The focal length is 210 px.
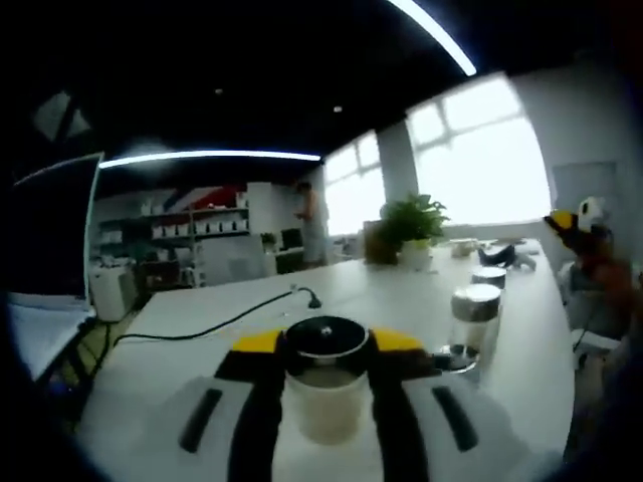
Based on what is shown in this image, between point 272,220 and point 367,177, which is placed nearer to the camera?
point 367,177

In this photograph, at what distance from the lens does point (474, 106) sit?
175.7cm

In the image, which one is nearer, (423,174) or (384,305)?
(384,305)

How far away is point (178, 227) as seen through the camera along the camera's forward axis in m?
4.223

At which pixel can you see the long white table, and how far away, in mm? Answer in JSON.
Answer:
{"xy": [332, 291], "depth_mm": 724}

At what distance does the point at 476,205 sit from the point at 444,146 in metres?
0.913

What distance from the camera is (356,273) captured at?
1.015 metres

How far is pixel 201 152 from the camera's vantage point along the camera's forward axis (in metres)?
3.044

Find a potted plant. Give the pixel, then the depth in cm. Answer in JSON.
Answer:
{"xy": [412, 226], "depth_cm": 99.5}

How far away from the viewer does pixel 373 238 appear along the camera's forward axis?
1210mm

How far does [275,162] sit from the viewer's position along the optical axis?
5156mm

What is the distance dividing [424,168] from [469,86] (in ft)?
4.718

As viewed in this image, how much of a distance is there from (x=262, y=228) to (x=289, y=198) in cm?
131.0

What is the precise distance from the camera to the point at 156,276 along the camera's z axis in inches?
145.05

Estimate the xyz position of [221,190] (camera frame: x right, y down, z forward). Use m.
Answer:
(-2.848, -1.319, 5.021)

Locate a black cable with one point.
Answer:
[218,326]

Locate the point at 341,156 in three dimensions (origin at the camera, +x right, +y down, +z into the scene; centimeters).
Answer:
(29.2, -182.2, 434.0)

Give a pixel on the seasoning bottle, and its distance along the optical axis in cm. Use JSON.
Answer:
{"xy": [324, 387], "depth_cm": 9.4}

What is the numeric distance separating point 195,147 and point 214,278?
3.552 metres

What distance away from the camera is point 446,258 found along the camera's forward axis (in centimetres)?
107.8

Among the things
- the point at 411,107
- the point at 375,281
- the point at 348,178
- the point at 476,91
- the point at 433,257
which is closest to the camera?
the point at 375,281
